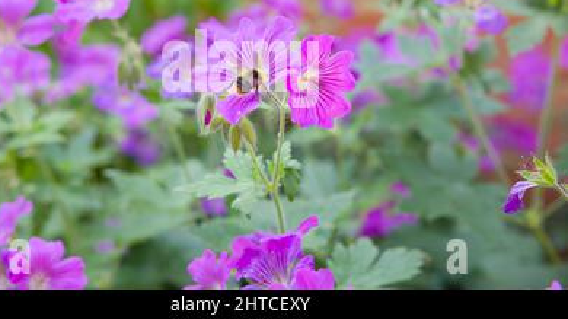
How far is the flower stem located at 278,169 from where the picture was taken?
67 centimeters
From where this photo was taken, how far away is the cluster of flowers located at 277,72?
62 centimeters
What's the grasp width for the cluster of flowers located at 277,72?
7 centimeters
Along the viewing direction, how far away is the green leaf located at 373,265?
74 centimeters
